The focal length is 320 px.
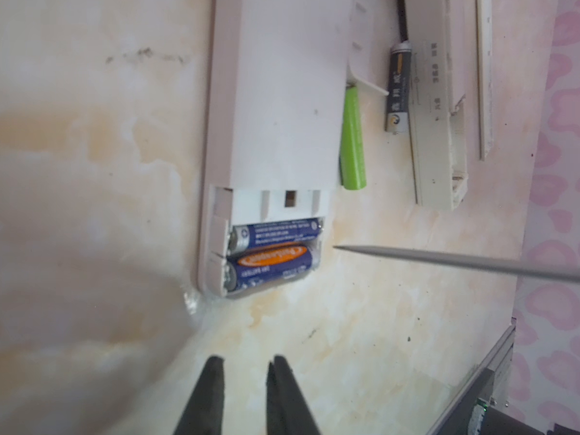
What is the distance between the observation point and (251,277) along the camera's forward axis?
10.3 centimetres

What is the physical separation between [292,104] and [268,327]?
0.082 m

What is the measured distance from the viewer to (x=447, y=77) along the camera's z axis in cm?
18.0

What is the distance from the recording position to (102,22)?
6.9 centimetres

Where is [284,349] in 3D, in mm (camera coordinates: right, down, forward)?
(-4, 52, 144)

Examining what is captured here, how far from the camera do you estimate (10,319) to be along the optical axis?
0.065m

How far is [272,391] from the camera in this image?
8.6cm

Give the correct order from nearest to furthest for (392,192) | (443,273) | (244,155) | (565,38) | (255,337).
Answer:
(244,155) < (255,337) < (392,192) < (443,273) < (565,38)

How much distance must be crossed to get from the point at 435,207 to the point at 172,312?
0.182 meters

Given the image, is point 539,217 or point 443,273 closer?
point 443,273

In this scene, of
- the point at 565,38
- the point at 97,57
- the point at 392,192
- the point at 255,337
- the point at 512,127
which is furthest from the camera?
the point at 565,38

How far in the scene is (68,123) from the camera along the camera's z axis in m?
0.067

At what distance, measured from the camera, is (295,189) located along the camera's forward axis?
10.9cm

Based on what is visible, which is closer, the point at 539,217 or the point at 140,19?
the point at 140,19

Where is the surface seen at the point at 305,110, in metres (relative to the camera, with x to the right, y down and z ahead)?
(0.004, -0.033, 0.106)

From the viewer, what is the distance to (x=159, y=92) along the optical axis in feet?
0.272

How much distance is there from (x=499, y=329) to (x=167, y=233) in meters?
0.587

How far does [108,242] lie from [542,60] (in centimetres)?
64.4

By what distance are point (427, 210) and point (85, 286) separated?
22.8cm

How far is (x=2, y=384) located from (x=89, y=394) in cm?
2.1

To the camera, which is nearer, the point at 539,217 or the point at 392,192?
the point at 392,192

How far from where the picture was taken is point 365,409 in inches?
8.54

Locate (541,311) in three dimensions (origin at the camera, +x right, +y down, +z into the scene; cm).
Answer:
(43.2, 14.9, 65.0)
